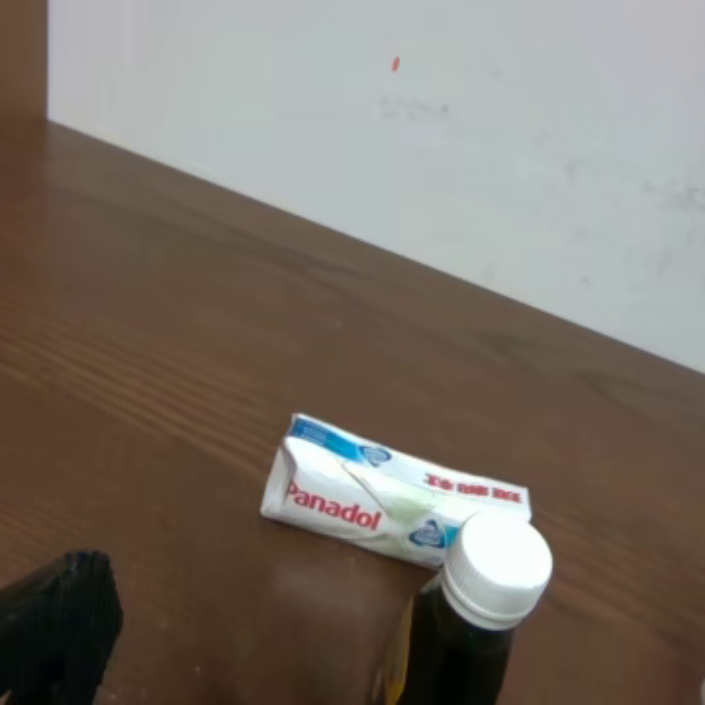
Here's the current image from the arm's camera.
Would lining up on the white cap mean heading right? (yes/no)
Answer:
yes
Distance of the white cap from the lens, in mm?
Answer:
183 mm
